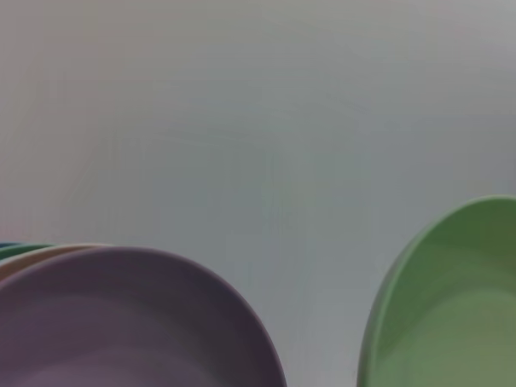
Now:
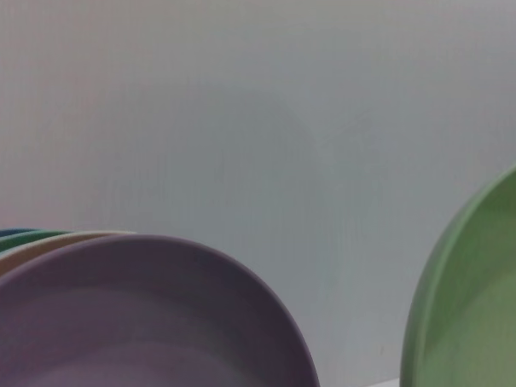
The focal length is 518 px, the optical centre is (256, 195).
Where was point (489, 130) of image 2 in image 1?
[455, 167]
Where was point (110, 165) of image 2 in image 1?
[100, 187]
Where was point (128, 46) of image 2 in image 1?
[122, 77]
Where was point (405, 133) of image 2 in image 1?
[377, 167]
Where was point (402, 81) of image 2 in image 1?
[374, 119]
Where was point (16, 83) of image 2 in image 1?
[16, 108]
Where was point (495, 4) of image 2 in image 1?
[461, 52]
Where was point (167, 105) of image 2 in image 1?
[156, 132]
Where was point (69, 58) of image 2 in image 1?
[67, 86]
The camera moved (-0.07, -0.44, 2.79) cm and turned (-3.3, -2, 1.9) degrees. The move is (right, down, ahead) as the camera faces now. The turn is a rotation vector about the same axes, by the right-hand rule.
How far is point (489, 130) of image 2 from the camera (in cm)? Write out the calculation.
Match in image 1: (455, 167)
Lens distortion: small
Without the rotation = (455, 167) rotated by (3.3, 2, -1.9) degrees = (476, 129)
Disparity in x = 476 - 489 = -13 px
Pixels from centre = 476 - 256 = 220 px
Depth = (focal length * move right - pixels from centre * move ahead) / disparity = (518 * (-0.07) - 220 * 2.79) / (-13) = (-36.26 - 613.8) / (-13) = -650.06 / (-13) = 50.0 cm
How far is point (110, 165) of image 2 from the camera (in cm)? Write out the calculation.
Match in image 1: (100, 187)
Lens distortion: small
Without the rotation = (100, 187) rotated by (3.3, 2, -1.9) degrees = (119, 162)
Disparity in x = 119 - 110 = 9 px, too small to triangulate
Estimated depth ≈ 38.2 cm
